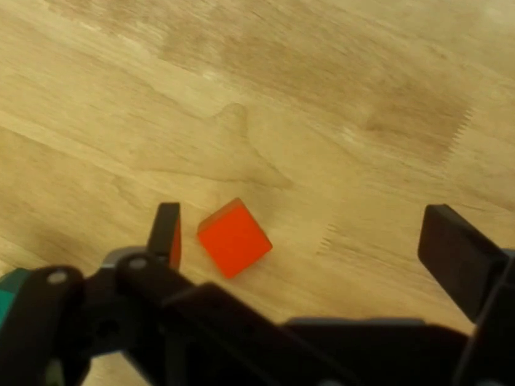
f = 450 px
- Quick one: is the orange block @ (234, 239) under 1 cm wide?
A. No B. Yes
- A
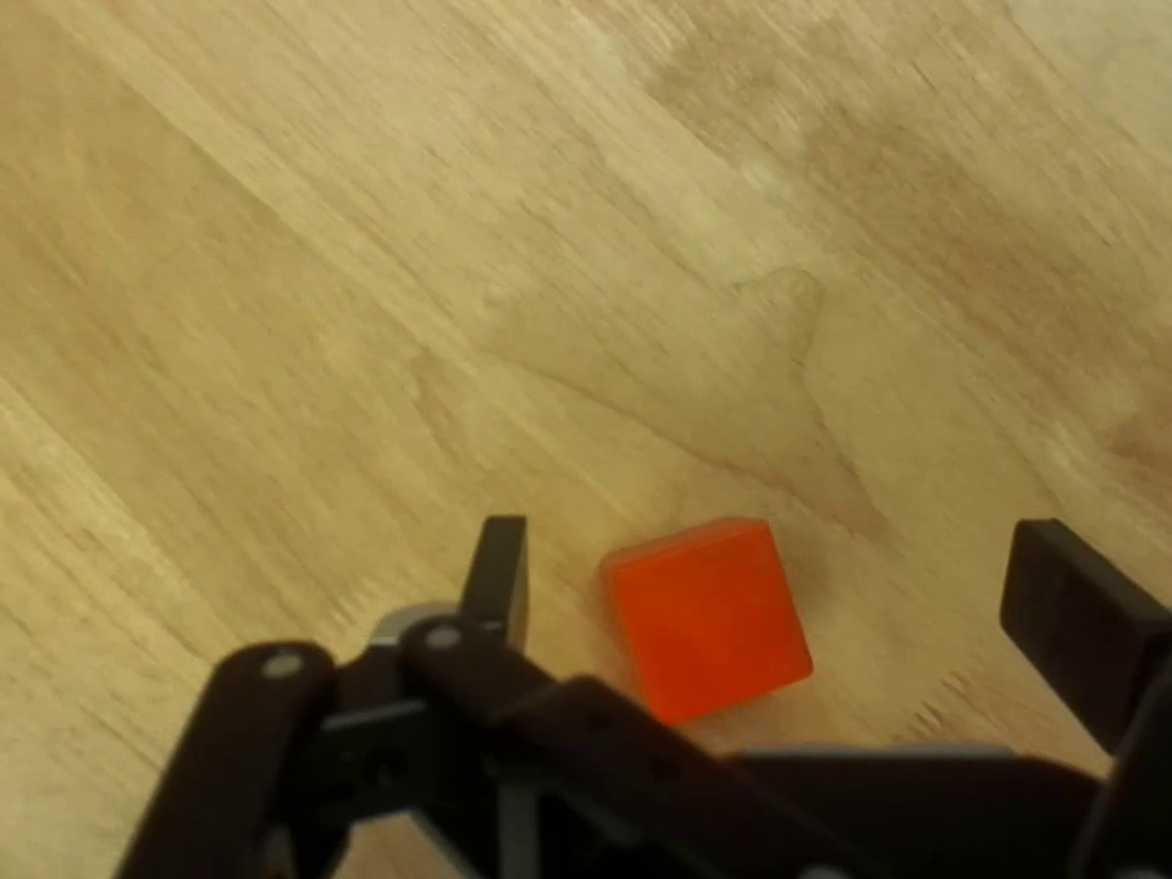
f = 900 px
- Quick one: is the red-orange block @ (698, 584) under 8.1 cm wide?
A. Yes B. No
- A
